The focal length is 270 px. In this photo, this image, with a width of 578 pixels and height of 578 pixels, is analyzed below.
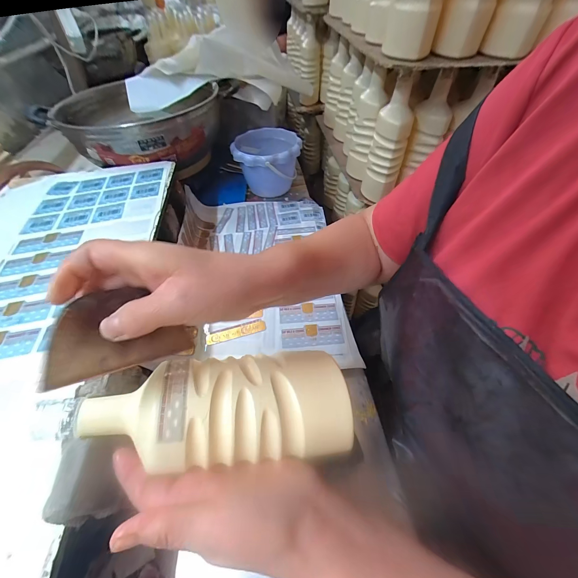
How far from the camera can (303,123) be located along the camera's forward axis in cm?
129.8

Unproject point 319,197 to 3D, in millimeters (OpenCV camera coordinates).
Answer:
(163, -494, 1439)

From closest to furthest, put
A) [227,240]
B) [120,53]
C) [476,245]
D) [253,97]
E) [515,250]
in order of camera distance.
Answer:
[515,250] < [476,245] < [227,240] < [253,97] < [120,53]

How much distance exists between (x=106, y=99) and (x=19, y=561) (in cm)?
81.7

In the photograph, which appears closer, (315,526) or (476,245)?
(315,526)

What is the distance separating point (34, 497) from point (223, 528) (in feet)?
0.561

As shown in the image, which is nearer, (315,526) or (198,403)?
(315,526)

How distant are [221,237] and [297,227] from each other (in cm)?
16.6

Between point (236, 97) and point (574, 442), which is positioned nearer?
point (574, 442)

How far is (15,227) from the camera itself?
1.369ft

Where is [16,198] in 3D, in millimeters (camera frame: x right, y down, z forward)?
(-484, -160, 472)

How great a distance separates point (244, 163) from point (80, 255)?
490mm

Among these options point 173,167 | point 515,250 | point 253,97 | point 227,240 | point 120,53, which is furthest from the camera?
point 120,53

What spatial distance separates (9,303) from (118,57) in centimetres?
113.9

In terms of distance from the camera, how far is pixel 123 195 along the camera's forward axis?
0.452 m

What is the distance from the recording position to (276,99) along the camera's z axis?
28.10 inches

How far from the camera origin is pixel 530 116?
0.173 metres

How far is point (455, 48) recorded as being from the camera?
0.407m

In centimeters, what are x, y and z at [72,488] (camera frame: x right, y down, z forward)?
(-15.1, 13.8, 18.5)

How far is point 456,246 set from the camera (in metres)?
0.217

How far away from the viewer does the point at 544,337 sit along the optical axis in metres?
0.170

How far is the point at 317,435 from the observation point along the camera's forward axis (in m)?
0.229

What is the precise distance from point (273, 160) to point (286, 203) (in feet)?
0.356
